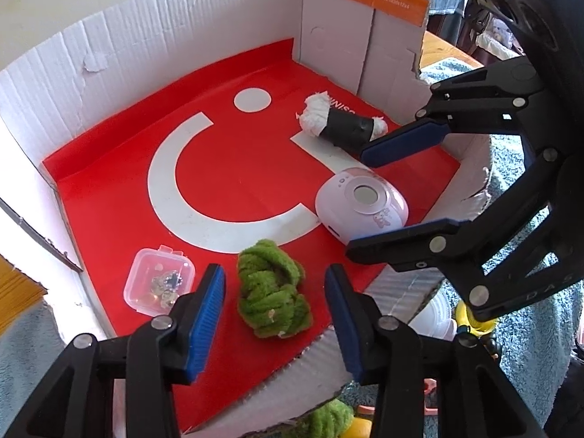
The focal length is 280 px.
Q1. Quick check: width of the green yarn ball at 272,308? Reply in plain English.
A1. The estimated width of the green yarn ball at 272,308 is 2.6 cm.

